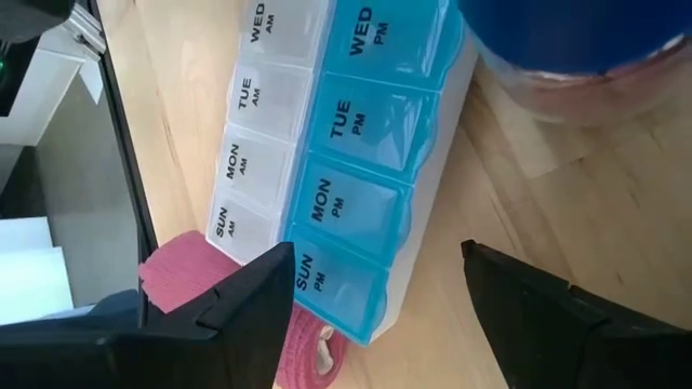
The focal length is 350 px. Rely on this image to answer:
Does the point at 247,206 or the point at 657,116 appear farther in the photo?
the point at 247,206

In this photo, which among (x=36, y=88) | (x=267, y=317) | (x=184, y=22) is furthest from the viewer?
(x=36, y=88)

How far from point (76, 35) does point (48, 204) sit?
11.737 feet

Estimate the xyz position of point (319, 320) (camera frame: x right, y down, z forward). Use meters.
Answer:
(-0.012, 0.047, 0.134)

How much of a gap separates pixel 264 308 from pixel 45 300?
136.82 inches

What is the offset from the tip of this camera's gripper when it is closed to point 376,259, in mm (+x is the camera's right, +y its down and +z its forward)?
(-2, 1, -1)

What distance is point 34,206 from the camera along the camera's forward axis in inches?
124.97

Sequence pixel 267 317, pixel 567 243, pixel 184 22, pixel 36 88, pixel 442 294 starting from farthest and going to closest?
pixel 36 88 > pixel 184 22 > pixel 442 294 > pixel 567 243 > pixel 267 317

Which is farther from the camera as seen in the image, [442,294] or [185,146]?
[185,146]

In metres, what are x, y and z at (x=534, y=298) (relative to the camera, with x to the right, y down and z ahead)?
(0.038, 0.021, 0.072)

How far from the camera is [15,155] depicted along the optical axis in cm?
321.0

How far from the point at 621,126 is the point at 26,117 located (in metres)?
3.788

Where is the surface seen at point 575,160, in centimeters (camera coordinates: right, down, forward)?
(6.7, -1.1, 10.4)

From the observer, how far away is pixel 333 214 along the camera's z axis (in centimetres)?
11.6

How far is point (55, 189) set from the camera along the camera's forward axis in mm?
2849

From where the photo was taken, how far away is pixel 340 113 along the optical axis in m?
0.113

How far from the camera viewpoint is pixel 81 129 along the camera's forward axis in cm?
251.2

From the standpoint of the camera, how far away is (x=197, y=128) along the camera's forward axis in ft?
0.697

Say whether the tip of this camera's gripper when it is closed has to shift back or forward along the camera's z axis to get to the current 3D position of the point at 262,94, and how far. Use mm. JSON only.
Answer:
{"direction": "forward", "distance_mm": 21}

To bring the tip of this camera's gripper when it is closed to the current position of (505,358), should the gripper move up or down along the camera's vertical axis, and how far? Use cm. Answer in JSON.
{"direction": "down", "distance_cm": 2.0}

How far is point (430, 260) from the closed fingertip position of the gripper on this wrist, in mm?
29

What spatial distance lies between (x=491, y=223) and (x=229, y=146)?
103mm

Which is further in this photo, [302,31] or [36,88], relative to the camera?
[36,88]

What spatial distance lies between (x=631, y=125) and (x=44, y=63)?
3306 millimetres

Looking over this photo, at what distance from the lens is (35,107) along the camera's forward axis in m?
2.687

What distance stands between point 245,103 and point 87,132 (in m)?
2.981

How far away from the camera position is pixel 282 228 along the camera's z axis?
0.417 feet
